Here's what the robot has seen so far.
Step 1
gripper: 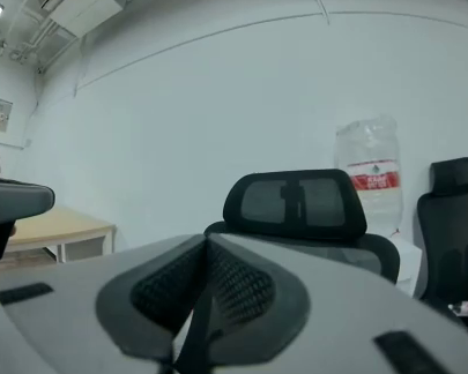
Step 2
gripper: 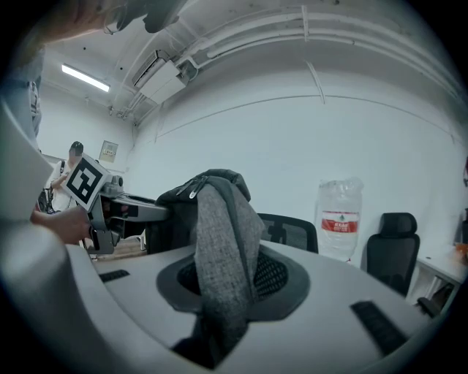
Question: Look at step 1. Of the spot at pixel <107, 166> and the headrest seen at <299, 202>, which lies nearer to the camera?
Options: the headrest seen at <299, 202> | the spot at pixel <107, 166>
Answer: the headrest seen at <299, 202>

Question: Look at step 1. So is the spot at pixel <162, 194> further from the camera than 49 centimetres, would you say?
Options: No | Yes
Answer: Yes

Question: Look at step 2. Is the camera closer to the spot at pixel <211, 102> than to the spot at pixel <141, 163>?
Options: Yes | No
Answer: Yes

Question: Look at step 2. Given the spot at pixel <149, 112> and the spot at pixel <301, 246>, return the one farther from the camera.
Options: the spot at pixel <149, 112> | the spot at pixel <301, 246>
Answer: the spot at pixel <149, 112>

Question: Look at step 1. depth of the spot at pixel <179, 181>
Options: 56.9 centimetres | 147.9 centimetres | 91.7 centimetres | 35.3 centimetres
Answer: 91.7 centimetres

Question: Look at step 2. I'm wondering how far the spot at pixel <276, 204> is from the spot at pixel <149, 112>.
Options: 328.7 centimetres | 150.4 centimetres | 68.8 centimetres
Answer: 328.7 centimetres

